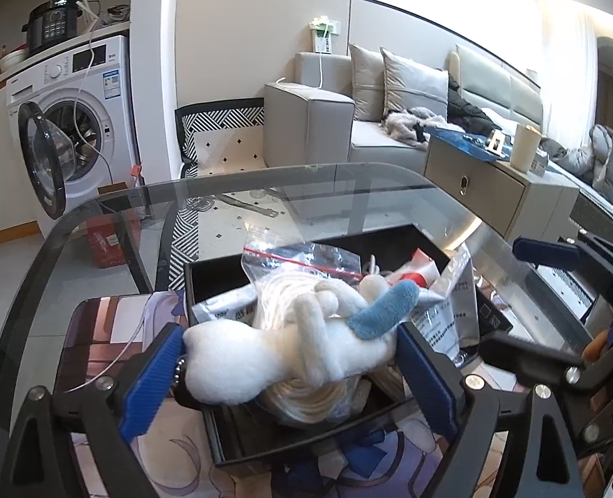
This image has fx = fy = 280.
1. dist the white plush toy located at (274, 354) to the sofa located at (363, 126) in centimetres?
135.2 cm
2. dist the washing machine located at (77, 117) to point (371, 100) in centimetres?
144.2 cm
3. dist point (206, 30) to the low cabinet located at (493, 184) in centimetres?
153.9 cm
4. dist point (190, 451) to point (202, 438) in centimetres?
1.2 cm
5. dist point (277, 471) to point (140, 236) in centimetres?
29.8 cm
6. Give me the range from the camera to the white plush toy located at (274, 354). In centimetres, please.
9.8 cm
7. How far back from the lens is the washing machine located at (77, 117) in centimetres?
70.5 cm
